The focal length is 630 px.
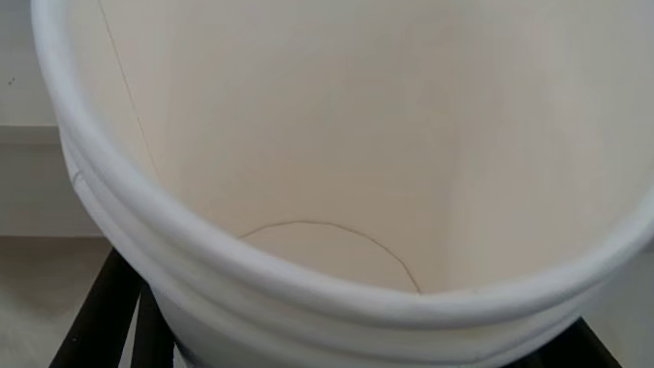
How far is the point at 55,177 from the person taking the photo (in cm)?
42.8

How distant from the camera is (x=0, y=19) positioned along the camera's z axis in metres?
0.526

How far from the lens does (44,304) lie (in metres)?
0.655

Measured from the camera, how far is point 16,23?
0.522 metres

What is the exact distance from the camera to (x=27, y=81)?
0.444 meters

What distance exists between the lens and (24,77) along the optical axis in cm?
44.9

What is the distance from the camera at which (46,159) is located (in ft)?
1.372

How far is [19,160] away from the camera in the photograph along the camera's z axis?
417 millimetres

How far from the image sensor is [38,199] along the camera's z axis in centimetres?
43.8
